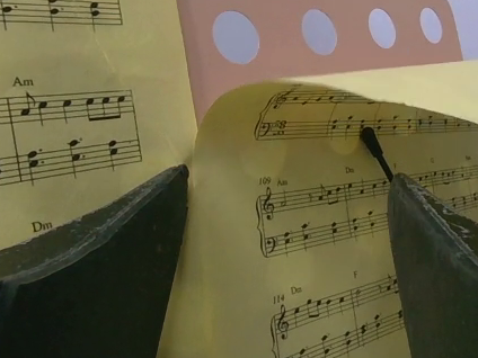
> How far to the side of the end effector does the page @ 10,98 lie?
2.8 inches to the left
